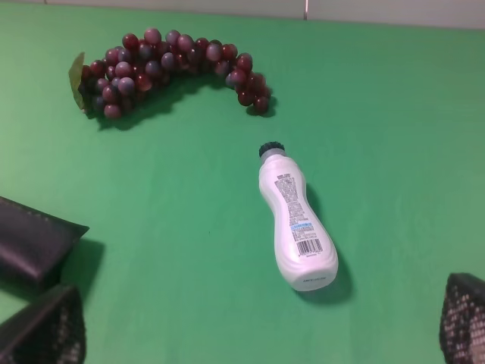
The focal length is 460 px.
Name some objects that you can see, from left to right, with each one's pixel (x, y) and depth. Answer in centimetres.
1. purple grape bunch: [111, 86]; 50.8 cm
2. white plastic bottle: [307, 258]; 36.4 cm

